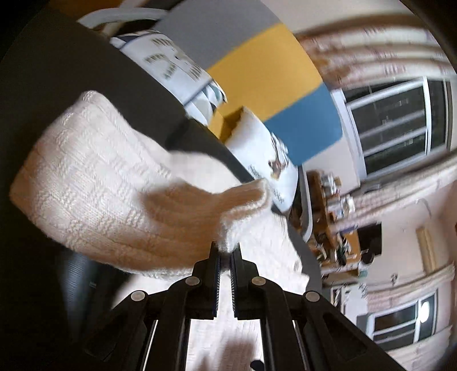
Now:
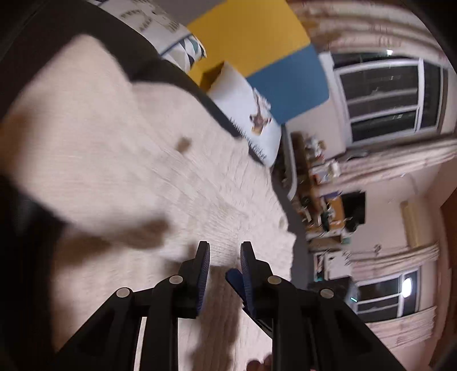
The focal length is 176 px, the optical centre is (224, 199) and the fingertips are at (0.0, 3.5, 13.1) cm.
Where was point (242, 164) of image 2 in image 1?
[262, 220]
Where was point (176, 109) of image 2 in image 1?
[210, 179]
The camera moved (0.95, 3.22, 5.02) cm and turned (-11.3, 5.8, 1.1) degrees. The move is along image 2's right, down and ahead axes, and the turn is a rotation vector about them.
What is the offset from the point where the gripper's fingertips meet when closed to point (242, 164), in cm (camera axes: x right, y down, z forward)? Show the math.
Same point in image 1: (262, 220)
Lens distortion: small
Without the rotation = (262, 220) rotated by (11.3, -5.8, -1.1) degrees = (244, 185)
Parallax in y = 185 − 164 = 21 px
Pixels from centre = 185 − 199 = -14 px
Depth = (focal length × move down − pixels from centre × move ahead) ÷ parallax = (176 × 3.22 − (-14) × 5.02) ÷ 21 = (566.72 − (-70.28)) ÷ 21 = 637 ÷ 21 = 30.3 cm
Right of the camera = (x − centre x) × depth ÷ focal length = (242 − 224) × 30.3 ÷ 176 = 3.1 cm
Down from the camera = (y − centre y) × depth ÷ focal length = (164 − 199) × 30.3 ÷ 176 = -6.0 cm
Offset = (right, down, depth) − fingertips = (3.1, -6.0, 30.3) − (0.0, 3.5, 13.1) = (3.1, -9.5, 17.2) cm
Is that point where the fingertips would close? no
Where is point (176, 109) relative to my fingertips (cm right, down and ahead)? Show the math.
Same point in image 1: (210, 179)
Lens distortion: too large to triangulate
Depth by eye ≈ 18.9 cm
Right of the camera ≈ -5.9 cm
Down from the camera ≈ -11.0 cm
Offset = (right, down, depth) − fingertips = (-5.9, -11.0, 18.9) − (0.0, 3.5, 13.1) = (-5.9, -14.5, 5.8) cm
Is that point where the fingertips would close? no
